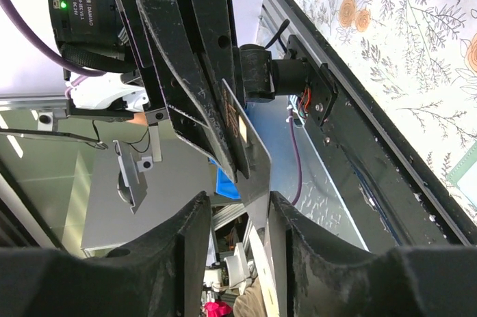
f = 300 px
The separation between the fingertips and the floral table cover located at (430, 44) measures ten inches.
